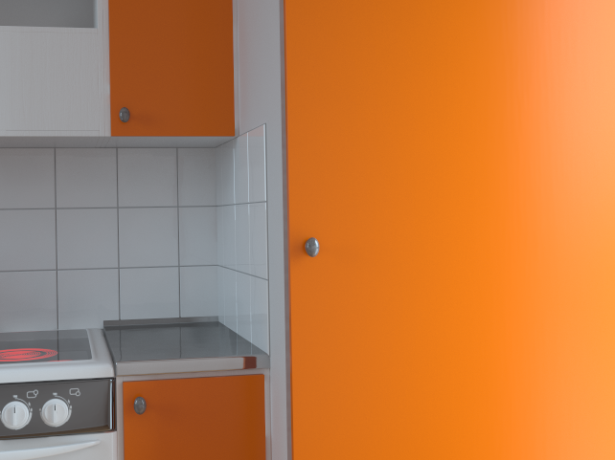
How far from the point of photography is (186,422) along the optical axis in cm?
197

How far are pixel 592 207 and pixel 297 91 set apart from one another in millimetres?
691

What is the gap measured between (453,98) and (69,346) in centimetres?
114

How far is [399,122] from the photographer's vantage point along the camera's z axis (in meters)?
1.81

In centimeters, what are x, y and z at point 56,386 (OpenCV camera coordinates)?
(-57, 35, 188)

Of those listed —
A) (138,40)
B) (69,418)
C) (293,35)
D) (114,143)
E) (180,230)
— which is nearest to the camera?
(293,35)

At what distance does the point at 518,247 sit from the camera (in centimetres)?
187

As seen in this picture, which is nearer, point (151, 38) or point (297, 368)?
point (297, 368)

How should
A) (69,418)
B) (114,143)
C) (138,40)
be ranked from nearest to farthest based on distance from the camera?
1. (69,418)
2. (138,40)
3. (114,143)

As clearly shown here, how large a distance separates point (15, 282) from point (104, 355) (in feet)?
2.00

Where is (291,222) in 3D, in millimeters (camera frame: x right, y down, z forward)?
(-33, -16, 1771)

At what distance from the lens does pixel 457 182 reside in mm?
1838

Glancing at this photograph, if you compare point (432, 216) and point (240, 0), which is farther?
point (240, 0)

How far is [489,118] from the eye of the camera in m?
1.85

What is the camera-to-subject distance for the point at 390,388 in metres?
1.82

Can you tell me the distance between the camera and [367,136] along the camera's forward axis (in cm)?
180

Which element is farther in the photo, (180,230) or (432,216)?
(180,230)

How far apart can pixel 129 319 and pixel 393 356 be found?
1.06 m

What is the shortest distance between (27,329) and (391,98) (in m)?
1.36

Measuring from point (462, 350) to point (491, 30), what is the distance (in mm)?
688

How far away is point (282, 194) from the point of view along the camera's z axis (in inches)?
74.1

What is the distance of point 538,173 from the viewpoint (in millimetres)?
1873

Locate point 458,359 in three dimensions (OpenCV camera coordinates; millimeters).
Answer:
(319, 275, 1845)
